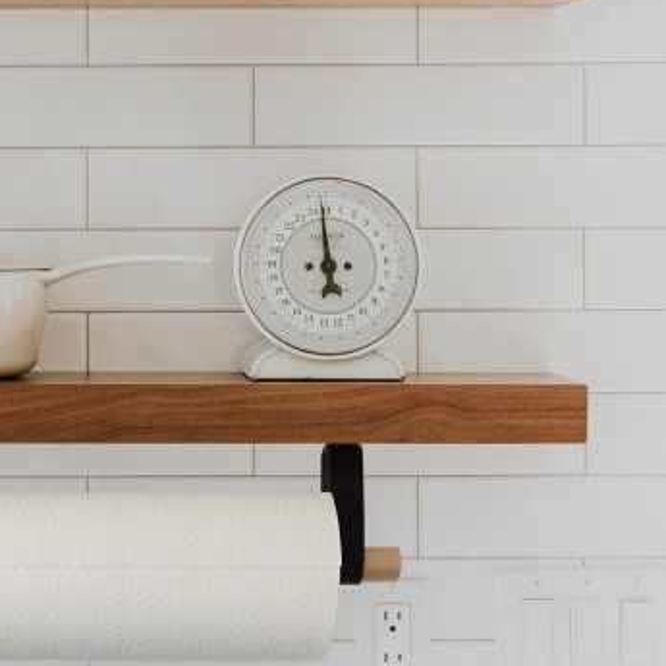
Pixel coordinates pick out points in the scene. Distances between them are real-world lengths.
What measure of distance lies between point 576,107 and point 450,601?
485 mm

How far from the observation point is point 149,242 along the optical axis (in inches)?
63.8

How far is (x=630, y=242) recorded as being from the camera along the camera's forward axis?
1.66 meters

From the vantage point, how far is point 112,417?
4.73 feet

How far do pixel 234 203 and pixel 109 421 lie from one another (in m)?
0.28

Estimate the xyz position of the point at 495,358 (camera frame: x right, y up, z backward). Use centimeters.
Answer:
(15, -2, -165)

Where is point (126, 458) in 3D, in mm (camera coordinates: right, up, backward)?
(-197, -120, -1629)

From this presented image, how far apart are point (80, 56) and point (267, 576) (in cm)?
52

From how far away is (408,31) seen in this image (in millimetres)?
1631

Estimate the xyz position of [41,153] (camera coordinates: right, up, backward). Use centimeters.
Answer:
(-28, 17, -160)

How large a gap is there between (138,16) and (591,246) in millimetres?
483

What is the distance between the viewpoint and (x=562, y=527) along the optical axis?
1.66 meters

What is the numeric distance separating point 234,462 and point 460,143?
0.37 meters

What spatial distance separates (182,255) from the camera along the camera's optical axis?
1555 millimetres

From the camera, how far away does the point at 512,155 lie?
1.65 metres

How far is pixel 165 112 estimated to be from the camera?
1614mm

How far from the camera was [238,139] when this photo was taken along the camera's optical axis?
63.9 inches

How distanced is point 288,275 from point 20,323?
0.78 feet
